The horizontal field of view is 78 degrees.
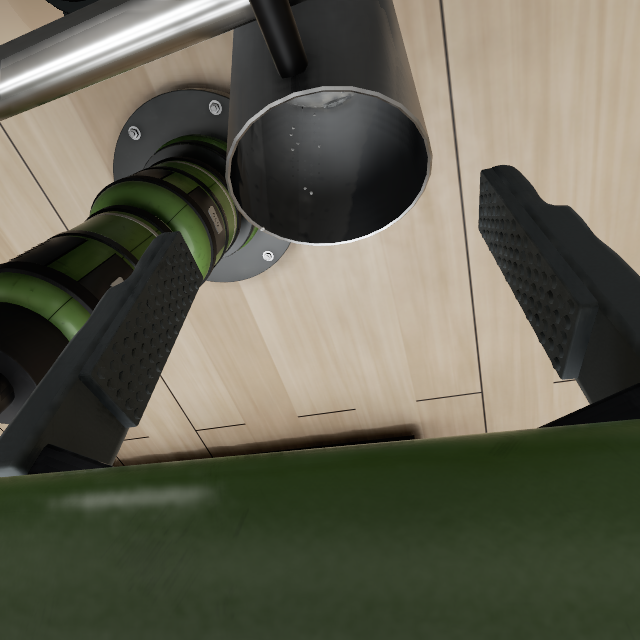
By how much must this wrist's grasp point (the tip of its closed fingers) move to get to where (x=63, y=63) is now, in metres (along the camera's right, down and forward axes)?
(-0.098, -0.063, 0.005)

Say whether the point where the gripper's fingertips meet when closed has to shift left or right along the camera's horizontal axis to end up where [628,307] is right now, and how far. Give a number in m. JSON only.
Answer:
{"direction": "right", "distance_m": 0.052}

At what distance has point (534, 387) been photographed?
44.27 inches

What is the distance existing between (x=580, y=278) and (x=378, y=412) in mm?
1205

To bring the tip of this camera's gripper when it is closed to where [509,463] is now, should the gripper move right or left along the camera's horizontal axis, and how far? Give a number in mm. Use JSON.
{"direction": "right", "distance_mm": 18}

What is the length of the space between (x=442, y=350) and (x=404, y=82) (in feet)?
3.26

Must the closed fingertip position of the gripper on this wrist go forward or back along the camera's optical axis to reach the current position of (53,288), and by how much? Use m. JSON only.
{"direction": "forward", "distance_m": 0.251}

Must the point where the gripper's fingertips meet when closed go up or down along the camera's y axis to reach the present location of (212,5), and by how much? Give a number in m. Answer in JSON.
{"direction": "up", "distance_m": 0.074}

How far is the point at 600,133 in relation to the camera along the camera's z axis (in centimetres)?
77.4

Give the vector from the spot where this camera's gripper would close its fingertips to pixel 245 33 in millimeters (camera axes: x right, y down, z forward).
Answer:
(-36, -97, 36)

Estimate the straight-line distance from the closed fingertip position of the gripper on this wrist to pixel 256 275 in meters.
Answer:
0.85

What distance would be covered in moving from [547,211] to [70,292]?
16.97 inches

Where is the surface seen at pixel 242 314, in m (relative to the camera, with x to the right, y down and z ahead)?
(-0.214, -0.015, 1.092)

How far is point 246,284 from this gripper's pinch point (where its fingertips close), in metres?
0.92

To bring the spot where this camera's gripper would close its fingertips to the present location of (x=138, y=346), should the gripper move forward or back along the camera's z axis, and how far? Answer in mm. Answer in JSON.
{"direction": "back", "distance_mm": 31}

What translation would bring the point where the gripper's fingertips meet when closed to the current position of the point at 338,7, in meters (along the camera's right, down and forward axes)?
(0.005, -0.095, 0.018)

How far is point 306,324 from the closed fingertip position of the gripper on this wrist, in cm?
94.7

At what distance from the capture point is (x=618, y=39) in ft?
2.28

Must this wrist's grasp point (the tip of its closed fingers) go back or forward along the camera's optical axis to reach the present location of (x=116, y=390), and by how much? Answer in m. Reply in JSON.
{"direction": "back", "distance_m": 0.042}

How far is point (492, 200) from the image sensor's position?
0.12m
